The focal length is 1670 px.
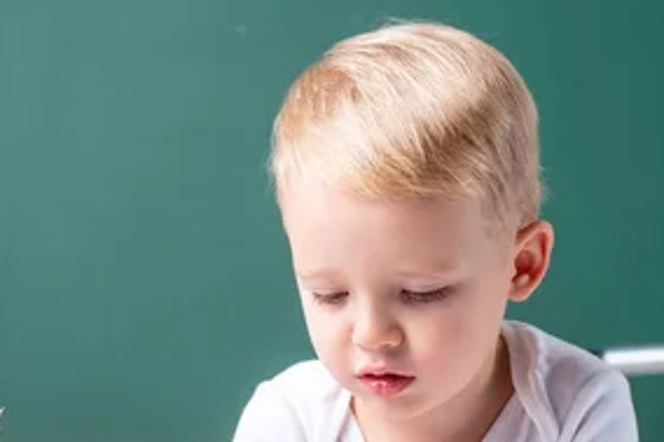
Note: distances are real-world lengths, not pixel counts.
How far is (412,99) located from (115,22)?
88cm

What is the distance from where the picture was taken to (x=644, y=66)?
1.82 metres

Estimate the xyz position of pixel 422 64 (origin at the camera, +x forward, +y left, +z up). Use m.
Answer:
(1.08, -0.06, 0.10)

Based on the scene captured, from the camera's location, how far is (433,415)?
1246mm

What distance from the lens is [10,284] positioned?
1821 millimetres

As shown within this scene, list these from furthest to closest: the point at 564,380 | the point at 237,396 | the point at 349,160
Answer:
the point at 237,396
the point at 564,380
the point at 349,160

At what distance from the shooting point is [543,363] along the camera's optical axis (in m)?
1.23

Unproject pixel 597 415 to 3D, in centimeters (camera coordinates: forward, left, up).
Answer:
(118, -19, -14)

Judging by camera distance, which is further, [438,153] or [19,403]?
[19,403]

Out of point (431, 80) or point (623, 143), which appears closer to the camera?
point (431, 80)

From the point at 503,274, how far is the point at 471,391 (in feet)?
0.50

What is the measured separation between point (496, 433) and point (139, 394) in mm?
660

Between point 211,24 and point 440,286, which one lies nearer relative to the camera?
point 440,286

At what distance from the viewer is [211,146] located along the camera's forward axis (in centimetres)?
184

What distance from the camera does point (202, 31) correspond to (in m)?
1.86

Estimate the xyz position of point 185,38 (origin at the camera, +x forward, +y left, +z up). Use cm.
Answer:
(186, 16, 20)

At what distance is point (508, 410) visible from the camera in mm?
1228

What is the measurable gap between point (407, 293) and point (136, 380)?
828mm

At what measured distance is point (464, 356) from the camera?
106 centimetres

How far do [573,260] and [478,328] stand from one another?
2.43 ft

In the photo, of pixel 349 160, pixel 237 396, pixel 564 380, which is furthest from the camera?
pixel 237 396

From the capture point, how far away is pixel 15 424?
1.80 meters

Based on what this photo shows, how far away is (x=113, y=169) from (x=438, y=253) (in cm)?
89
